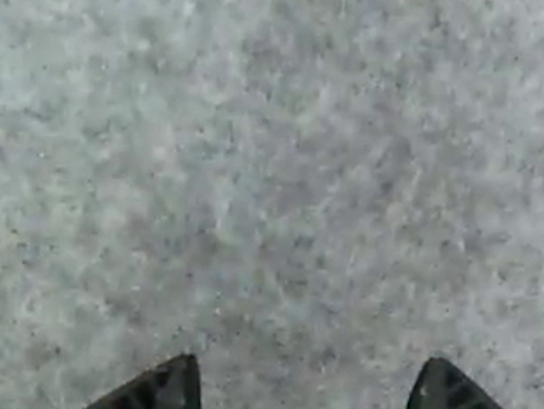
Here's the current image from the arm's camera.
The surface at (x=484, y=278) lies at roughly 14.5 centimetres from the camera.
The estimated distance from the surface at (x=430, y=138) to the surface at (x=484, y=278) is 2.8 centimetres.
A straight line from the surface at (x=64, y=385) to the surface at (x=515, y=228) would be 8.6 centimetres long.
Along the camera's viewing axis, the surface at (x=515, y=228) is 14.6 centimetres out.
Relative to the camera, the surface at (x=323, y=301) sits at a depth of 13.9 centimetres.
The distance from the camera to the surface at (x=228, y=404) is 13.5 centimetres.
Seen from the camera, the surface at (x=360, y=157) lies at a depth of 14.2 centimetres.
